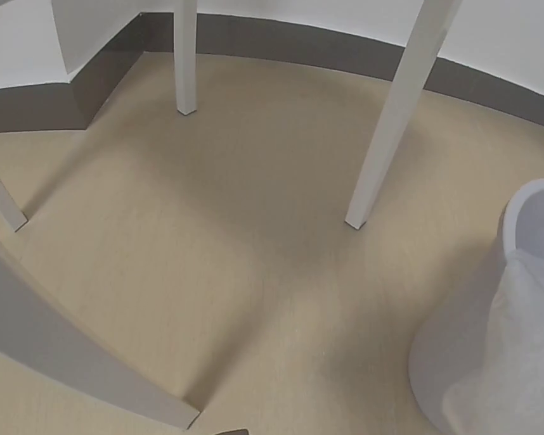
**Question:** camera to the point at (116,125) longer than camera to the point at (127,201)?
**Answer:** yes

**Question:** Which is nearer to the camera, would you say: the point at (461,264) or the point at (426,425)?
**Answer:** the point at (426,425)

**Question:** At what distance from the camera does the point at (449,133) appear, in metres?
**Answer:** 0.649 meters

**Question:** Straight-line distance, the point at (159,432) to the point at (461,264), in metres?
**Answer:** 0.452 meters

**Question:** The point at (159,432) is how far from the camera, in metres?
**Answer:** 0.302 meters

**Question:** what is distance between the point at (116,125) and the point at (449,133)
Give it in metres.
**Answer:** 0.657 meters

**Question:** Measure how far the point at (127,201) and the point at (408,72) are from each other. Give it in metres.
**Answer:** 0.399 meters

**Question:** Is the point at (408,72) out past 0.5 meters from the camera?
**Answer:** no

